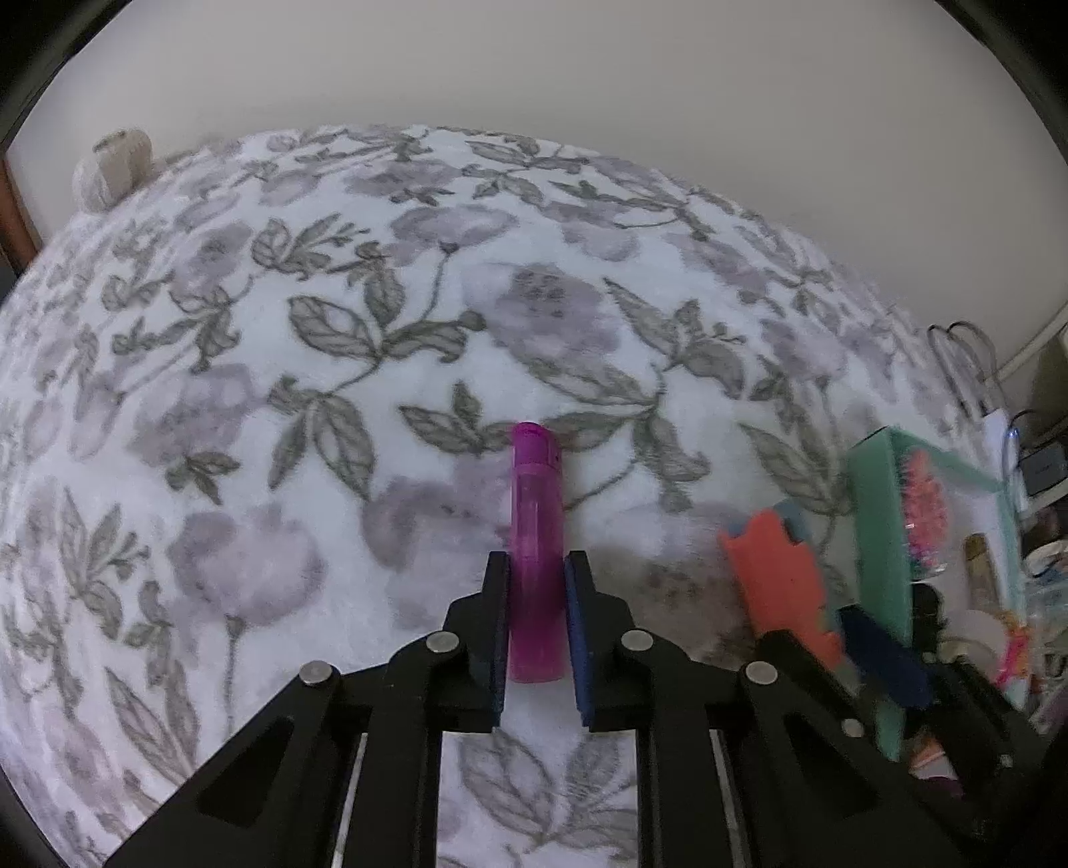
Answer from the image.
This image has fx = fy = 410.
Measured across, the translucent pink lighter at pixel (534,494) comes to 0.6 in.
In camera coordinates, the floral blanket at pixel (267,401) has a depth of 5.5 in.
From the viewpoint of this photo, the toy at pixel (777,580) is 4.6 in away.
